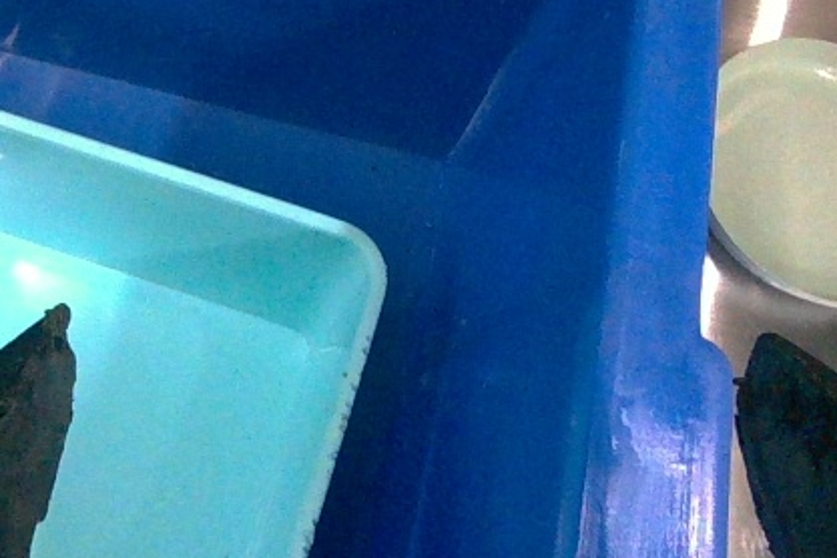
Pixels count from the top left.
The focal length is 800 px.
Question: Work out how far left or right the big royal-blue plastic crate at (623,269) is from the claw.
Answer: 36 millimeters right

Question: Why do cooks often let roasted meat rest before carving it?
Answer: Resting helps the meat hold on to more of its juices when it is cut.

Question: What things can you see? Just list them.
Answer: Turquoise tray, blue plastic bin, pale round dish, metal surface, gripper fingers

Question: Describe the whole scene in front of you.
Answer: A turquoise tray with a rounded corner sits inside a deep blue plastic bin. To the right of the bin, a pale, round dish rests on a shiny metal surface. My two dark gripper fingers reach in from the lower left and lower right.

Question: How far must I push the gripper forward so the fingertips line up with the big royal-blue plastic crate at (623,269)?
Answer: 26 millimeters

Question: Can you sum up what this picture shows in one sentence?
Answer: It shows a close view of a turquoise tray inside a blue plastic bin, with part of a pale round dish on a metal surface beside it.

